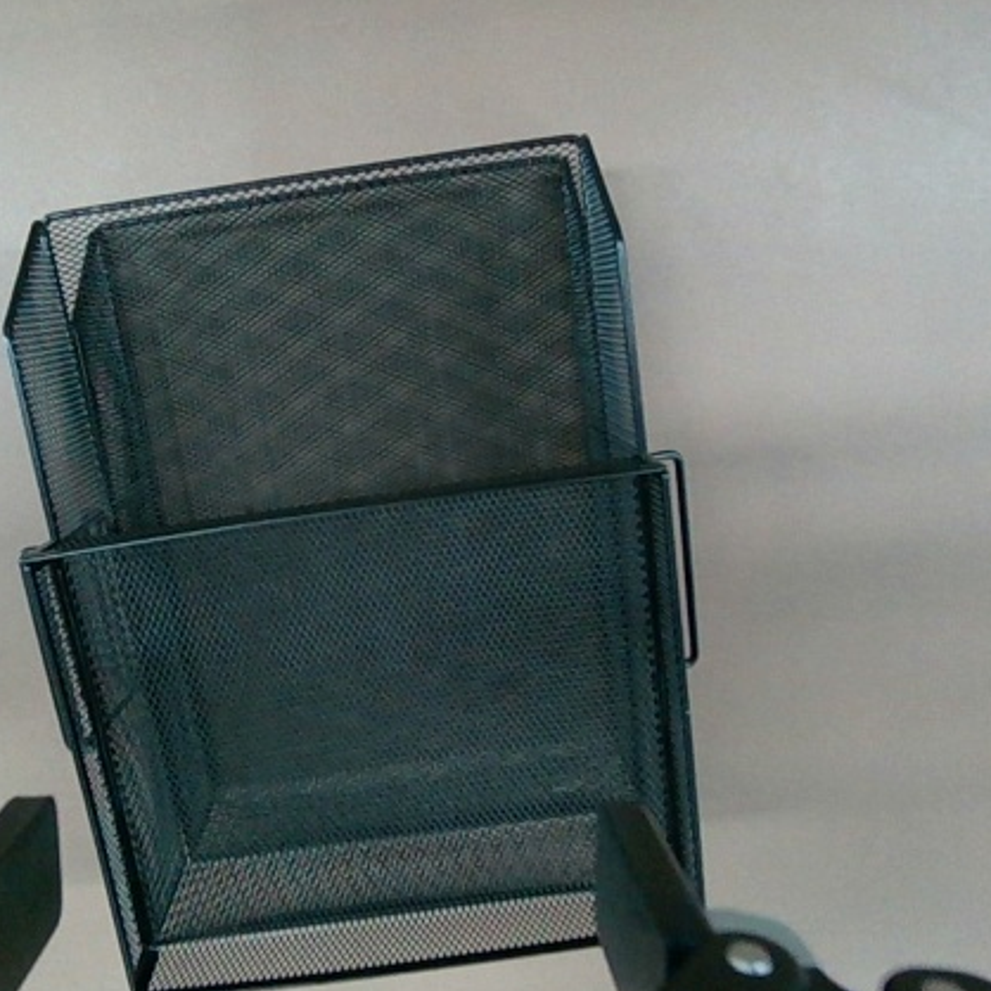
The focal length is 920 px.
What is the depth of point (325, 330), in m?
0.479
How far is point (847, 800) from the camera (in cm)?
53.1
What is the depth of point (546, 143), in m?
0.416
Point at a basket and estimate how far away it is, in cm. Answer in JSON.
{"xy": [371, 657], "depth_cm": 51.0}
